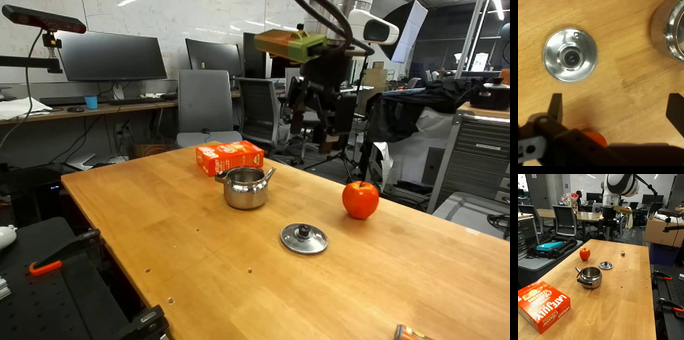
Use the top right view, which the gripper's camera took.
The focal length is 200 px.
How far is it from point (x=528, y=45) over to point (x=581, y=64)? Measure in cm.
9.5

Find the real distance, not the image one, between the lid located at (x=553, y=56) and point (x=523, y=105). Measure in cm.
11.4

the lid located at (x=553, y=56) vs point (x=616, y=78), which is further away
point (x=616, y=78)

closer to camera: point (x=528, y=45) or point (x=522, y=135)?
point (x=522, y=135)

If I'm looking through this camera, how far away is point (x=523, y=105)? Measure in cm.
35.7

